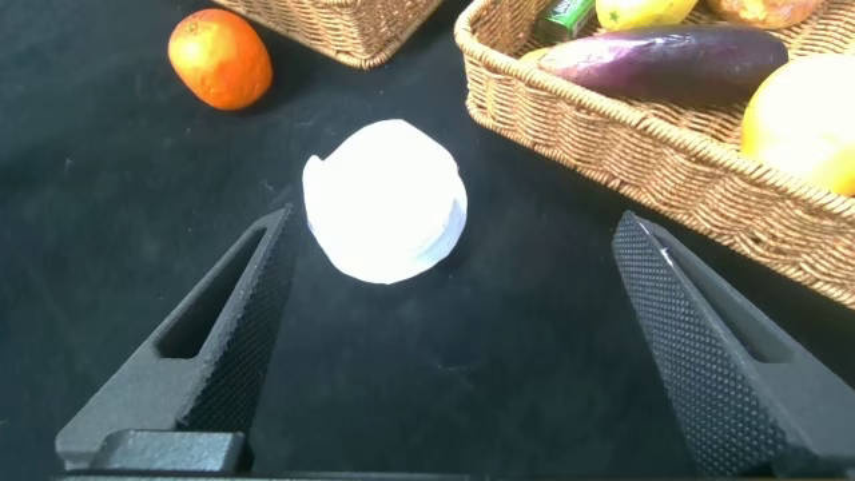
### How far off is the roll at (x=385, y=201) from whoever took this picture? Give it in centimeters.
27cm

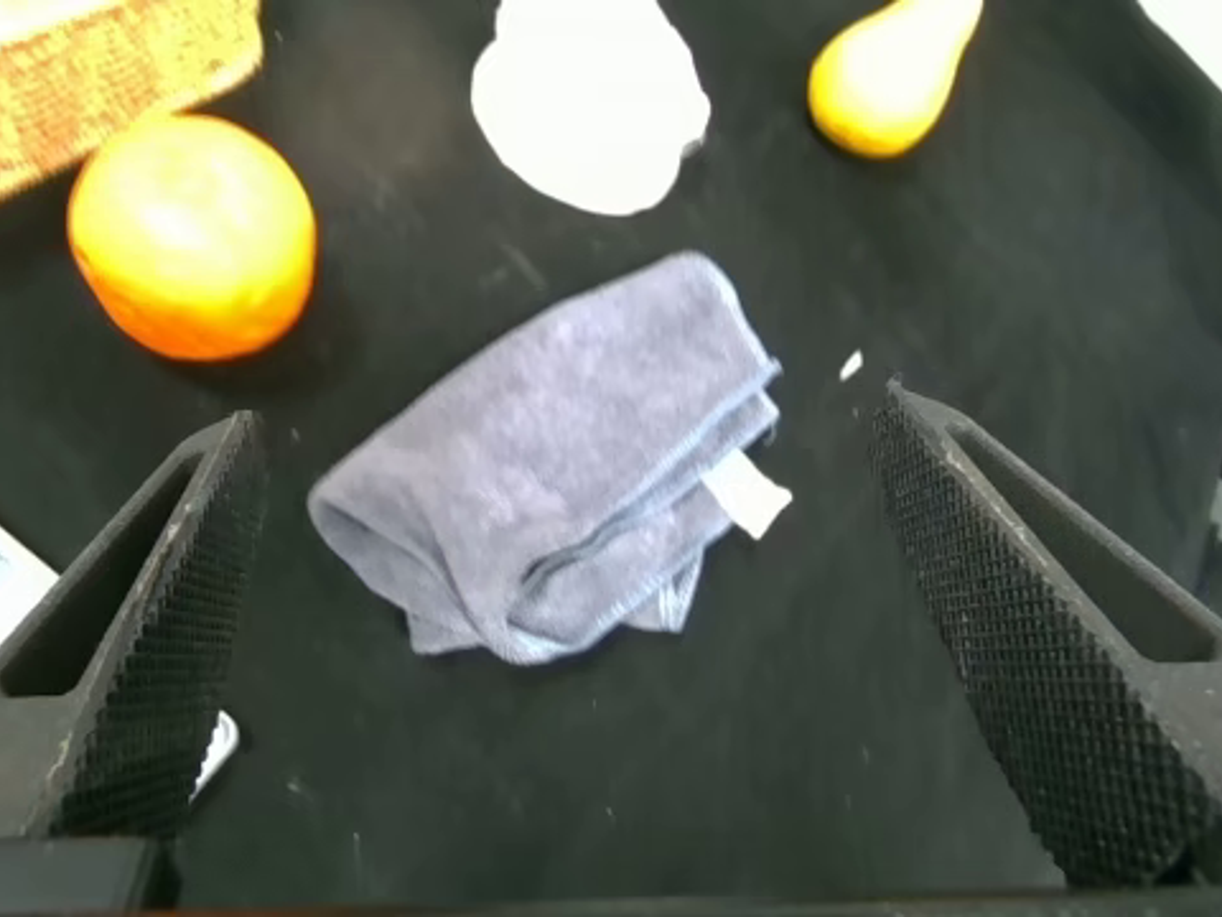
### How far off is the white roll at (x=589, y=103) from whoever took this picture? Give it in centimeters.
36cm

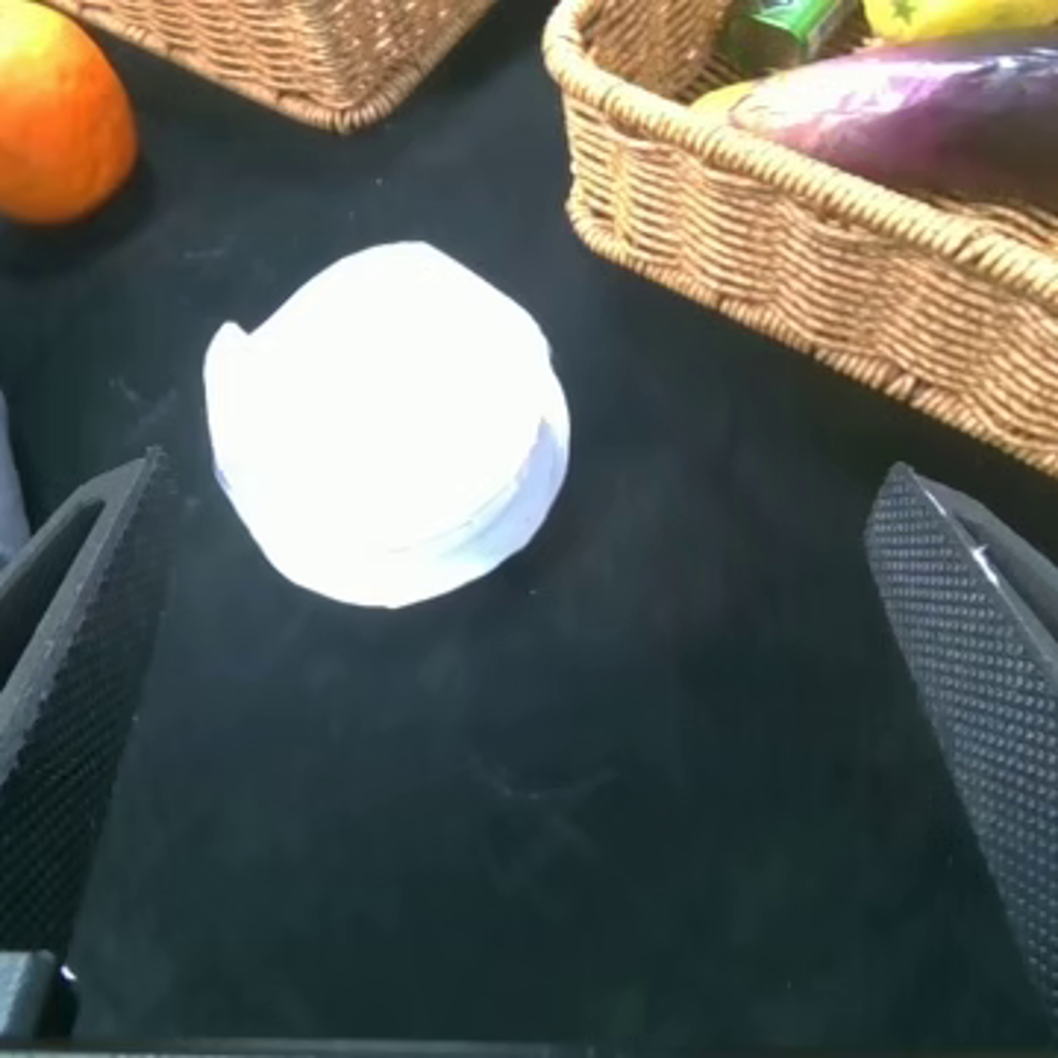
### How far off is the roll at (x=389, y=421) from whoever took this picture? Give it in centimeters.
27cm

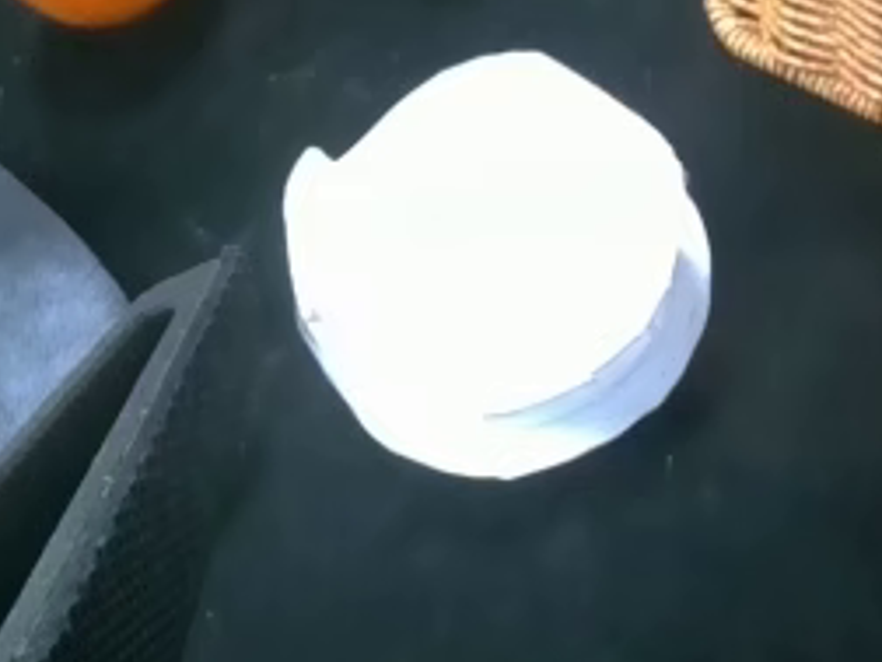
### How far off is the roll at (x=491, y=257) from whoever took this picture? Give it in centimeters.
27cm

